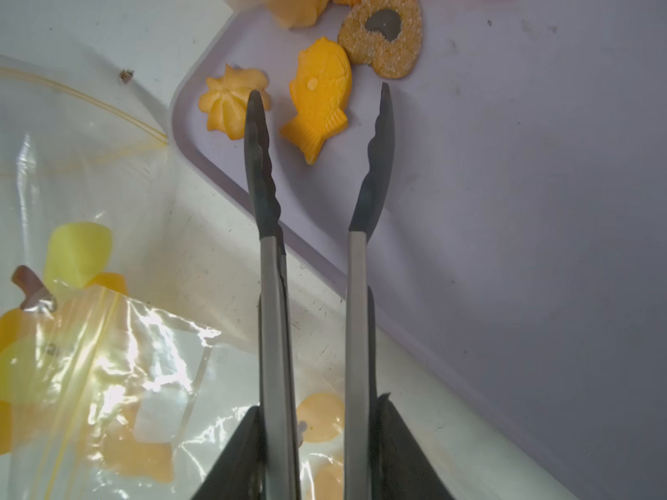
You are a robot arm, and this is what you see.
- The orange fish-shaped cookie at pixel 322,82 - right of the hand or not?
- Yes.
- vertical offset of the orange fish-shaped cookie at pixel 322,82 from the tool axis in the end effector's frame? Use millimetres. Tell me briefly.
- Move the gripper 100 millimeters up.
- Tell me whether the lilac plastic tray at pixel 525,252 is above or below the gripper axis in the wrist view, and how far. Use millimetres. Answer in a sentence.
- The up/down move of the end effector in its own frame that lines it up with the lilac plastic tray is 22 millimeters up.
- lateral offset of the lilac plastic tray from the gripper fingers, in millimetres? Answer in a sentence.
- For the fingers to line up with the lilac plastic tray, the hand should shift 124 millimeters to the right.
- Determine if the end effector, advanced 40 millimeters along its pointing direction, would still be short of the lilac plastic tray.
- Yes.
